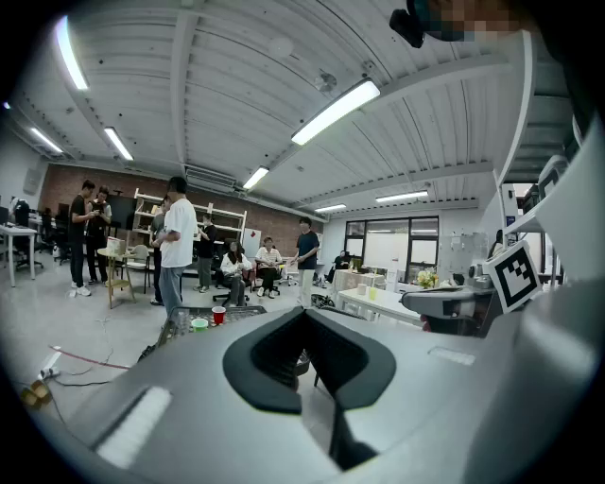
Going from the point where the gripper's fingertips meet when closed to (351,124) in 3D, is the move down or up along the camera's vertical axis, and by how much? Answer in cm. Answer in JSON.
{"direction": "up", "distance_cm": 167.6}

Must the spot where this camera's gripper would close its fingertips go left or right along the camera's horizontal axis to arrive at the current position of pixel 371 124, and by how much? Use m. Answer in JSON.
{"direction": "right", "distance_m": 0.985}

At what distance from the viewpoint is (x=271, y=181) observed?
3.769 m

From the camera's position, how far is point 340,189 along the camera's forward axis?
3837 millimetres

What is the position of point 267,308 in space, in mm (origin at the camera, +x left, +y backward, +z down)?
(585, -2367, 1248)

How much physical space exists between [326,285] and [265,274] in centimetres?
230.7

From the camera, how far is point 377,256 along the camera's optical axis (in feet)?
15.784

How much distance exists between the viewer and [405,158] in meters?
2.041

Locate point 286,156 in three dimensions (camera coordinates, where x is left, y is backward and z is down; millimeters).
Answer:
(249, -2357, -1488)

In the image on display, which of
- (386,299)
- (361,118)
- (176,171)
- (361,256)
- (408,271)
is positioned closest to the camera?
(386,299)

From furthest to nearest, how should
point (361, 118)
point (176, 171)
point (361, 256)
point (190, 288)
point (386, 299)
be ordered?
point (361, 256) → point (176, 171) → point (190, 288) → point (361, 118) → point (386, 299)

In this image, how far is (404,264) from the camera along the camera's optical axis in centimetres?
407.3

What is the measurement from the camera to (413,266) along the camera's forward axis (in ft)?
12.728

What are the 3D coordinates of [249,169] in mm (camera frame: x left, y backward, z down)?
(1284, -3238, -1726)

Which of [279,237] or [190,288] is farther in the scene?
[279,237]

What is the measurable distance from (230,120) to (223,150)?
3.070ft

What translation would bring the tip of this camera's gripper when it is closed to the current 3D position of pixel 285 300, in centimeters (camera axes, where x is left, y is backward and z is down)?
(34.2, -276.9, 124.8)

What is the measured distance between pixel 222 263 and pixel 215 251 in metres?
1.577

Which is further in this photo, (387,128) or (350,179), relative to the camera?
(350,179)

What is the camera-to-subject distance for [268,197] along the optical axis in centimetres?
498.0

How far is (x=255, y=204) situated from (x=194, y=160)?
2.373 m

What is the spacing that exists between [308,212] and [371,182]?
2.759m

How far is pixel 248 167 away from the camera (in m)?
3.150

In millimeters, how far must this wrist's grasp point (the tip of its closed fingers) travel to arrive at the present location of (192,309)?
1022

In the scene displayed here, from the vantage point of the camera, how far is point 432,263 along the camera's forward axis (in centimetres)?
347.9

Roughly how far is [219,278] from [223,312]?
1.811m

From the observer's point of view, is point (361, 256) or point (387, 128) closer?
point (387, 128)
